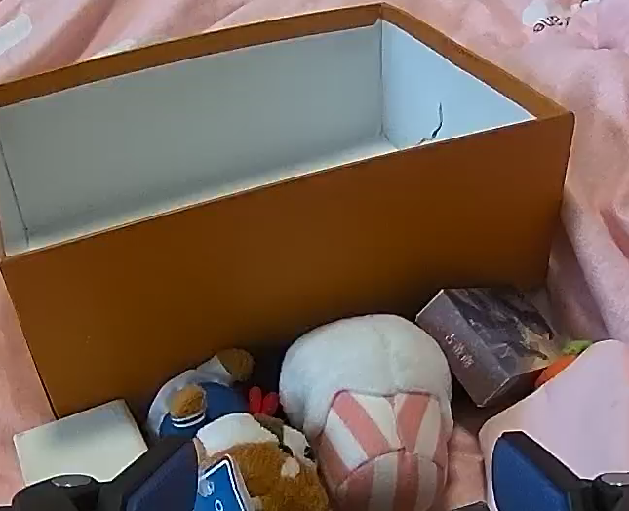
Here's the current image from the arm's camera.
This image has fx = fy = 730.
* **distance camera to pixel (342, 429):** 28.0 cm
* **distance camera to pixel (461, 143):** 32.3 cm
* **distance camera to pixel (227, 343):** 32.7 cm
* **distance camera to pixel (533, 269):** 39.5 cm
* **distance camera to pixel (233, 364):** 32.0 cm
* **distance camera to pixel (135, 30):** 61.5 cm
